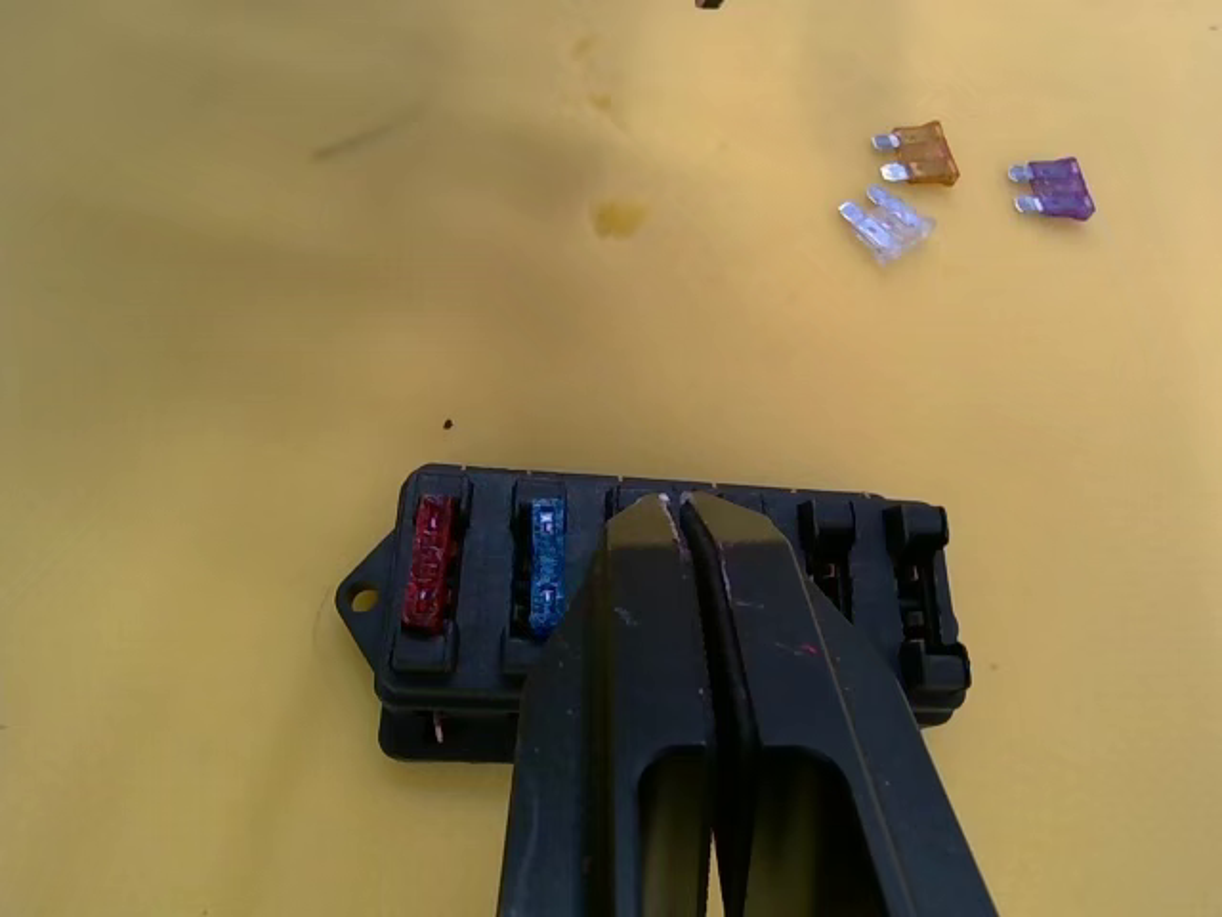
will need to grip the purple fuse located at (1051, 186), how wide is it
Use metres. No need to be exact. 0.02 metres.
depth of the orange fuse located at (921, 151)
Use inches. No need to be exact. 8 inches.
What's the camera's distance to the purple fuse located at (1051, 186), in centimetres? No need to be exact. 20 centimetres.
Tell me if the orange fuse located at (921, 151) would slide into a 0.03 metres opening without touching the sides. Yes.
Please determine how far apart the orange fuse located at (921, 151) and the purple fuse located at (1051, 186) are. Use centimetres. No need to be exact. 4 centimetres.
